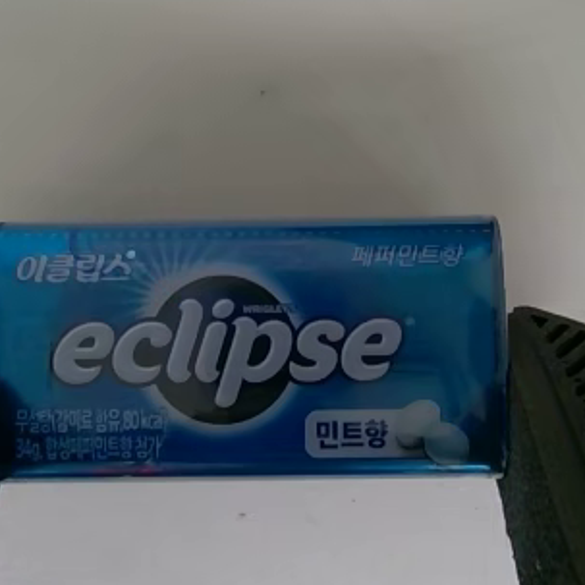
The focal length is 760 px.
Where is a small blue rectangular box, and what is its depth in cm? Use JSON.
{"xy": [213, 348], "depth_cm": 10.4}
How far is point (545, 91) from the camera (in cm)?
13.6
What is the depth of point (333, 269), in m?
0.11
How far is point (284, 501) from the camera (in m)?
0.14
